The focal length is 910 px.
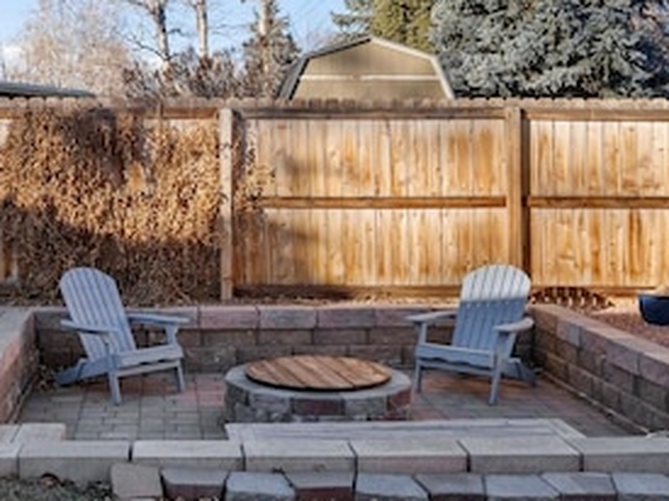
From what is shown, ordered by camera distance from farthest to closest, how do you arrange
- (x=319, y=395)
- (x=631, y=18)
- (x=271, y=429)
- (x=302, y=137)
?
1. (x=631, y=18)
2. (x=302, y=137)
3. (x=319, y=395)
4. (x=271, y=429)

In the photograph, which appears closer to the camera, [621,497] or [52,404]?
[621,497]

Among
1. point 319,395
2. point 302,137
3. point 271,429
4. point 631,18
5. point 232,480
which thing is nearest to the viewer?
point 232,480

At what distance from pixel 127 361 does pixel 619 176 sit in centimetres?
432

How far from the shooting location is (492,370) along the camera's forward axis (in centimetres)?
604

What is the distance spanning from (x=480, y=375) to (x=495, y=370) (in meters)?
0.19

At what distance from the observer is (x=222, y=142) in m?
7.21

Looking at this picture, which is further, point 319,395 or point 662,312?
point 662,312

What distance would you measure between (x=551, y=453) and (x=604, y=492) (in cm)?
26

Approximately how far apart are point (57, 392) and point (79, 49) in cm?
2321

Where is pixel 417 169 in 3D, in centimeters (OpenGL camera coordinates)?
(64, 67, -758)

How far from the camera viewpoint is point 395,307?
7.20 metres

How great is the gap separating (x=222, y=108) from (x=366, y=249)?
1621 mm

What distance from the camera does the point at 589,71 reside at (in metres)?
18.2

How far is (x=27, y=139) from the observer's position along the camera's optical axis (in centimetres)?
693

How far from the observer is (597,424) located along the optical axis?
5752 millimetres

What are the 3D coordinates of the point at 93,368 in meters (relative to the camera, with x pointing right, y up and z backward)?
(-1.50, -0.74, -5.63)

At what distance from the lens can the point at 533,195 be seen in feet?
25.4

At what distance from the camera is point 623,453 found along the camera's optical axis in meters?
3.82

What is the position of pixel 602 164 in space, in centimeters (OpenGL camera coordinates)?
(208, 72, -780)

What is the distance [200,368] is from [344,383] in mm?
1940

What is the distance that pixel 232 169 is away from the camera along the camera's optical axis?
7.27 m
